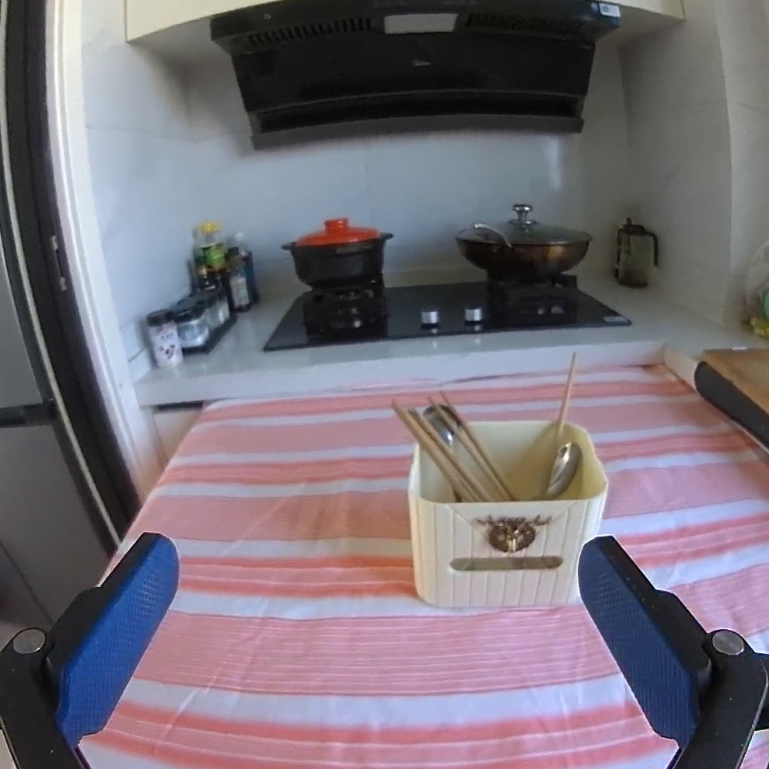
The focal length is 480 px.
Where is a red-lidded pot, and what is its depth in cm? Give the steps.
Pixel: (342, 253)
Edges: (291, 253), (383, 253)
Span in pixels = 383 - 291 = 92 px
True span ~ 20.2 cm
Distance = focal length * true span / span in pixels = 480 * 20.2 / 92 = 105.4 cm
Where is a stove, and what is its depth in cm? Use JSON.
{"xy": [368, 313], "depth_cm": 103.0}
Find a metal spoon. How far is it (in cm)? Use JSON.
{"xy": [567, 461], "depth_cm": 42.5}
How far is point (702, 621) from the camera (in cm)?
32.8
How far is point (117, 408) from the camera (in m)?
0.793
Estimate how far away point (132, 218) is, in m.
0.842
